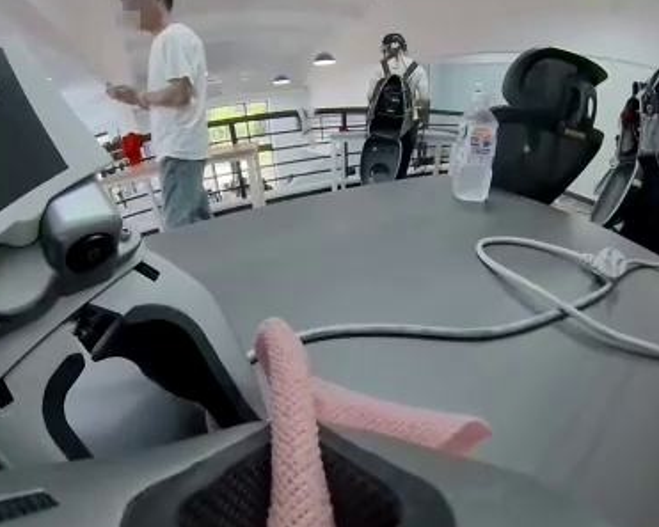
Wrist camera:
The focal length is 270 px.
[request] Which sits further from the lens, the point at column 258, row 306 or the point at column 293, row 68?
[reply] The point at column 293, row 68
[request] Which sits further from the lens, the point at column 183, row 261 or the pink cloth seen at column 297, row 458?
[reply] The point at column 183, row 261
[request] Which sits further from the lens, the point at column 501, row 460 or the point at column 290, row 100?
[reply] The point at column 290, row 100
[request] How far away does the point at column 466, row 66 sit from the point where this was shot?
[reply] 12.9 ft
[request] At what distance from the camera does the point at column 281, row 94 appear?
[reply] 14.2 ft
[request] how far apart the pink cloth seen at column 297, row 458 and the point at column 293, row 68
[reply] 17.5 ft
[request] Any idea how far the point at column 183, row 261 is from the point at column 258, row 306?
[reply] 0.5 ft
